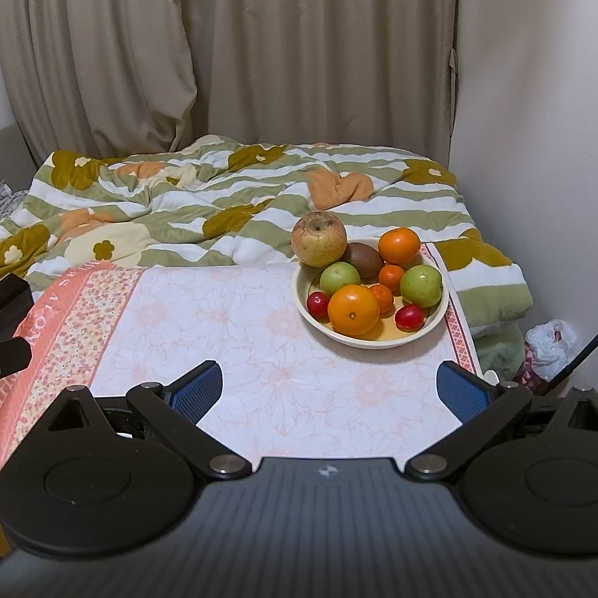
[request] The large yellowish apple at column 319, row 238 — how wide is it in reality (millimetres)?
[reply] About 71 millimetres.
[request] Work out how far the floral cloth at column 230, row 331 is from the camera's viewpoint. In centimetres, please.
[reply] About 41.5 centimetres.
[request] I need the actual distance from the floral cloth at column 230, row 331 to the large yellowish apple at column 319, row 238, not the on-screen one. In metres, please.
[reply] About 0.160 metres.
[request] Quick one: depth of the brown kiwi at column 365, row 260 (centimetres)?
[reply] About 45.9 centimetres.
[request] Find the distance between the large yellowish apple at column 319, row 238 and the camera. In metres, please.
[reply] About 0.421 metres.
